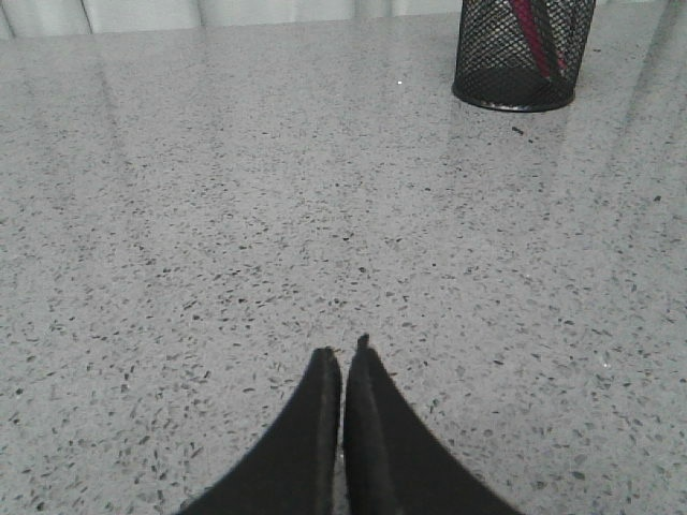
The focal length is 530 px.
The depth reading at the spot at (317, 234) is 23.8 centimetres.
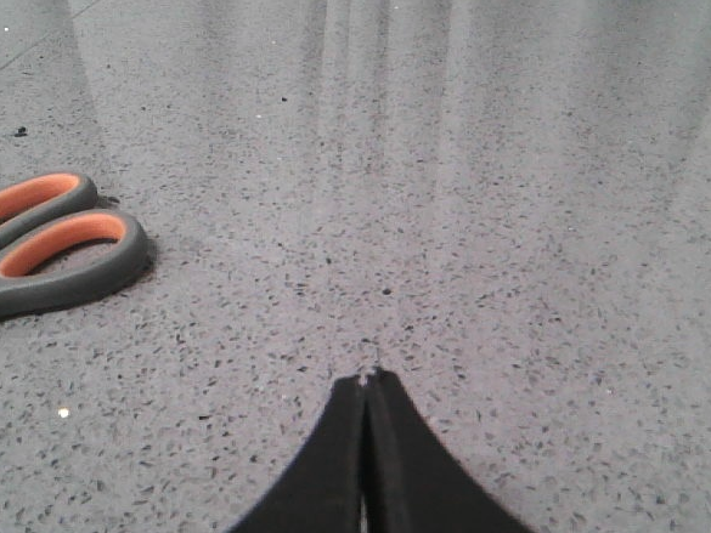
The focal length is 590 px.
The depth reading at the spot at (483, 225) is 23.6 centimetres.
